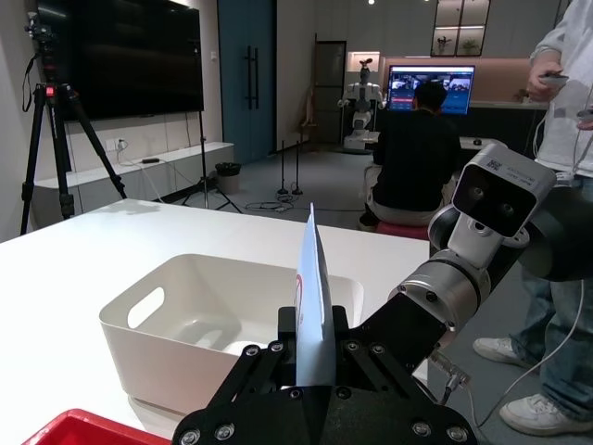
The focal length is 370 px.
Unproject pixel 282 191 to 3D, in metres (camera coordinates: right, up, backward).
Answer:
(-0.139, 0.349, -3.620)

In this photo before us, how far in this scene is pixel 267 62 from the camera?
15.062 ft

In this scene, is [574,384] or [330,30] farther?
[330,30]

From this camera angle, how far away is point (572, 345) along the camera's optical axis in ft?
3.499

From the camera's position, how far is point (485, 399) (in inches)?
50.38

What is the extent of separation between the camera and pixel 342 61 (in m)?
5.479

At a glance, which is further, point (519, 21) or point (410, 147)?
point (519, 21)

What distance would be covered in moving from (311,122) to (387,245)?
5.223m

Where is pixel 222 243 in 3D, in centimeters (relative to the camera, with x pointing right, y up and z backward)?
(-18.6, -4.2, -92.5)

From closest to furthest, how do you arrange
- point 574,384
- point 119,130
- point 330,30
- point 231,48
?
point 574,384 < point 119,130 < point 231,48 < point 330,30

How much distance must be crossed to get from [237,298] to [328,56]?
5.685 meters

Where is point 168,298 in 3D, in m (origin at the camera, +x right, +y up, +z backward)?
(-0.190, -0.107, -0.539)

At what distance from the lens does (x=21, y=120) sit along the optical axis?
2135 millimetres

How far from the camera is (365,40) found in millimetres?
5360

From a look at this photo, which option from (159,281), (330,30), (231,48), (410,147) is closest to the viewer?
(159,281)

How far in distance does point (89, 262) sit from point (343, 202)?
2862 mm

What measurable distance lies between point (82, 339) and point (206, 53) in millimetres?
3582

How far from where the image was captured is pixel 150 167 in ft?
8.988

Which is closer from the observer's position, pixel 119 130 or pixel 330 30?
pixel 119 130

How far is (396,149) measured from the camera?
6.241ft

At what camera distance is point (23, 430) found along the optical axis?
42.3 cm

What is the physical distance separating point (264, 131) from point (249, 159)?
48.9 centimetres

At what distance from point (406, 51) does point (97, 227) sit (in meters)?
5.365
